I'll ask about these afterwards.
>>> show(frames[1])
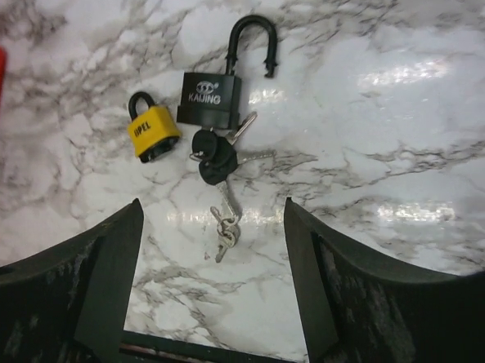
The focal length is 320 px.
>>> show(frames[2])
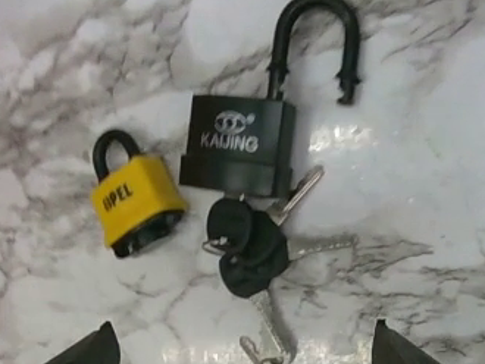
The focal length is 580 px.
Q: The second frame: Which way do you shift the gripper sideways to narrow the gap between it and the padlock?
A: left
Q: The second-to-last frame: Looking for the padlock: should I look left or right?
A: left
